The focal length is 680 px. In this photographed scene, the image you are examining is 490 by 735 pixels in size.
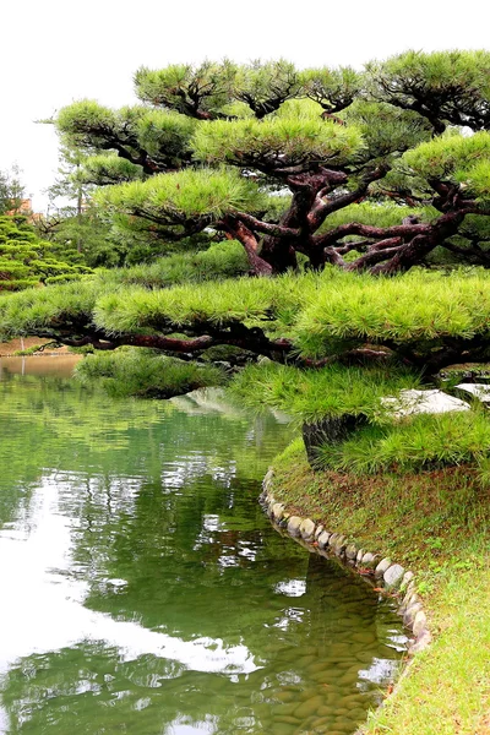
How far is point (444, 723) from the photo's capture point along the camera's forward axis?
2598 mm

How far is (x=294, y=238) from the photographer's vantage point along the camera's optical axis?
579 cm

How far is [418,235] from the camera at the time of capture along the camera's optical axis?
224 inches

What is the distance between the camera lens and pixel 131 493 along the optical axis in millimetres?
7785

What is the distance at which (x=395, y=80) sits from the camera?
4.99 meters

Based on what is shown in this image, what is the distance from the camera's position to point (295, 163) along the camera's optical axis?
4824 millimetres

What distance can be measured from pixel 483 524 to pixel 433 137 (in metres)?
3.04

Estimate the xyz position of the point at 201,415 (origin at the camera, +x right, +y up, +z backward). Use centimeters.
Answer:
(-94, -105, -1480)

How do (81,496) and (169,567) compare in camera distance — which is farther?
(81,496)

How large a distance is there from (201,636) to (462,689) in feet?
5.90

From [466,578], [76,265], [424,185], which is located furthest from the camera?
[76,265]

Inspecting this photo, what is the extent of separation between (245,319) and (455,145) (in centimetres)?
177

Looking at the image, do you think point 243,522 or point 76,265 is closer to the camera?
point 243,522

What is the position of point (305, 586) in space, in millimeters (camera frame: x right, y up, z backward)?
(440, -1588, -4973)

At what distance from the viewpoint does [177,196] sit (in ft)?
14.6

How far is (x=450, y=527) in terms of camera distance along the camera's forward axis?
16.4ft

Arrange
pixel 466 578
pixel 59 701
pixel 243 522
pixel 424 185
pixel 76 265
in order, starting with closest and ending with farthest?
pixel 59 701 → pixel 466 578 → pixel 424 185 → pixel 243 522 → pixel 76 265

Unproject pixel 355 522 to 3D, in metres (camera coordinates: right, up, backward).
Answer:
(0.91, -1.27, -5.61)

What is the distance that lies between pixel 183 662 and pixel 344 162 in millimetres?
3576

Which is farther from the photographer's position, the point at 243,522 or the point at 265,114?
the point at 243,522

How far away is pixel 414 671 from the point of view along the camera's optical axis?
10.5 ft

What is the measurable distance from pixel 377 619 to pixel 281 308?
2131mm

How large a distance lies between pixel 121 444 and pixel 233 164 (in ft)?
22.1
